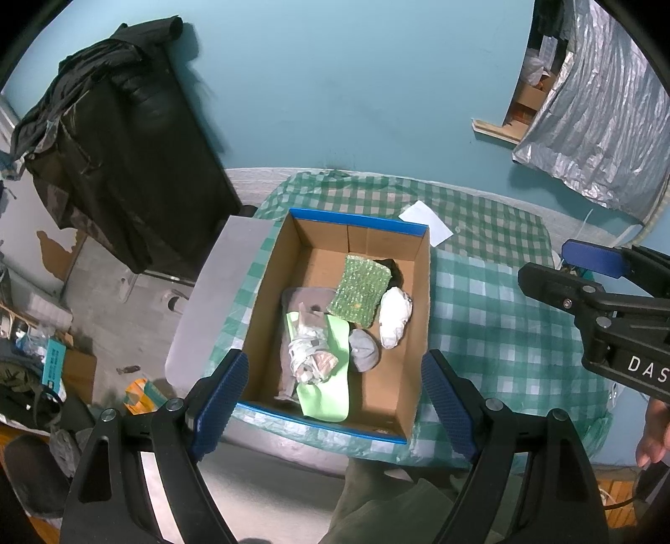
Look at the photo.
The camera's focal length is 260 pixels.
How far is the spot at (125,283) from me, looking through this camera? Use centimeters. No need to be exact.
Its depth is about 132 centimeters.
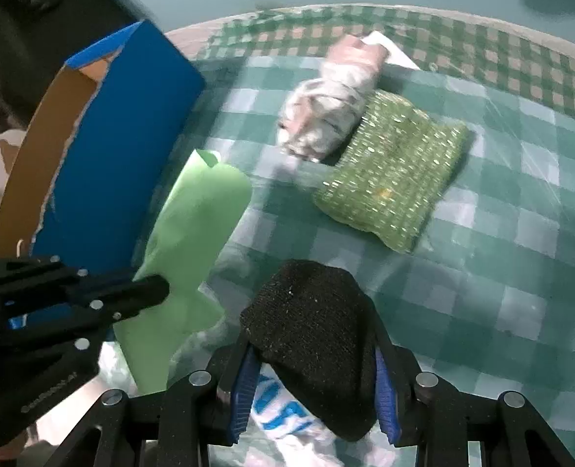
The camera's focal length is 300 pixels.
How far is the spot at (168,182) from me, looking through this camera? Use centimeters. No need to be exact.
Its depth is about 29 centimeters.
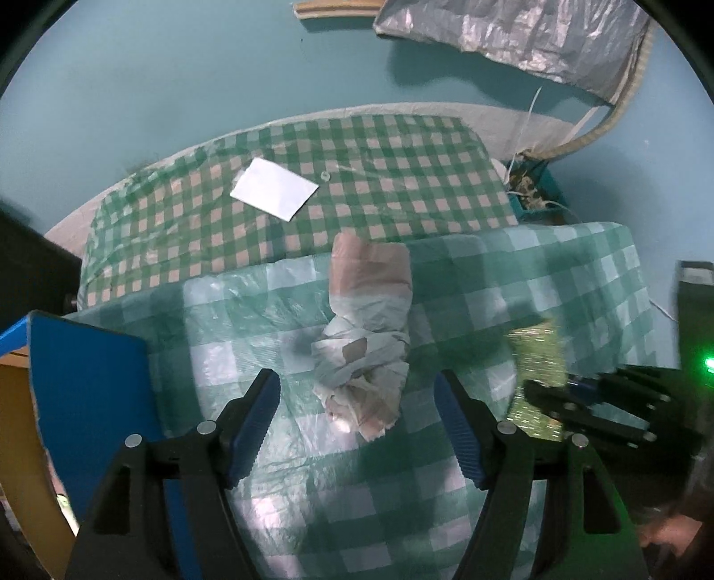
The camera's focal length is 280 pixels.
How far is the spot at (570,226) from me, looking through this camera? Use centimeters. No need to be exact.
Its depth is about 23 centimeters.
